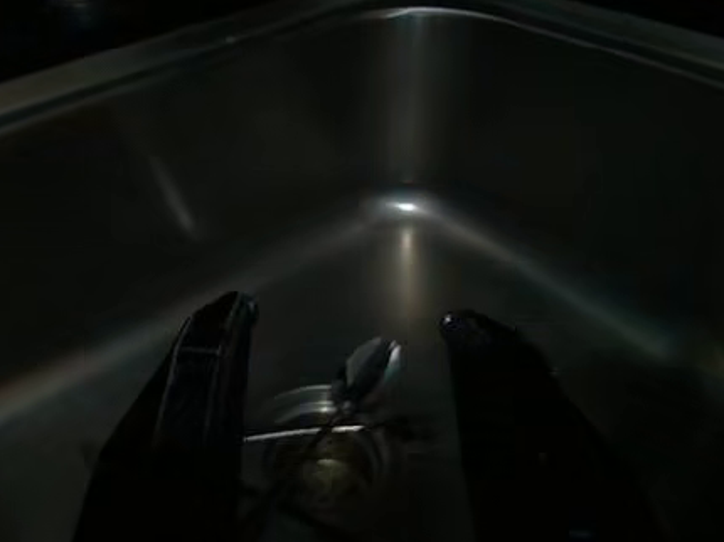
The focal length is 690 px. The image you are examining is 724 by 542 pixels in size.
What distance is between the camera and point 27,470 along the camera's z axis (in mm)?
411

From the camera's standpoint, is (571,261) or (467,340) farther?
(571,261)

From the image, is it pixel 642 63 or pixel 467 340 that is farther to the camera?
pixel 642 63

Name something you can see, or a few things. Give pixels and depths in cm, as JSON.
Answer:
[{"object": "spoon", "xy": [359, 374], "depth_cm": 48.4}]

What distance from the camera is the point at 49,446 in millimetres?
424

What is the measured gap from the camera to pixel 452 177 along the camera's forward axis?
0.561 metres

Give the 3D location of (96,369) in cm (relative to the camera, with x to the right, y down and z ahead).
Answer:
(-18.4, 6.8, 46.5)

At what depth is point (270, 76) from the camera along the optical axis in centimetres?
46.7

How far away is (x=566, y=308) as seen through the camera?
52.4 cm

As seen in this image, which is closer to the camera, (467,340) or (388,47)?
(467,340)

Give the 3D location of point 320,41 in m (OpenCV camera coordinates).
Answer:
(-0.030, -0.165, 0.480)

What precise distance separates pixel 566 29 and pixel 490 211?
0.152m

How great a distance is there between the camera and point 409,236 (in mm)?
570

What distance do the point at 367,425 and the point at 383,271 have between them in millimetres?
138

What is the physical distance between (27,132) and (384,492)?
0.302m

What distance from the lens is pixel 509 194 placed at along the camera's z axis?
53.9 cm

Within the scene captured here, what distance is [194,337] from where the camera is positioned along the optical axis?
0.089 metres

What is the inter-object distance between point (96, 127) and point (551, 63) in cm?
30.2
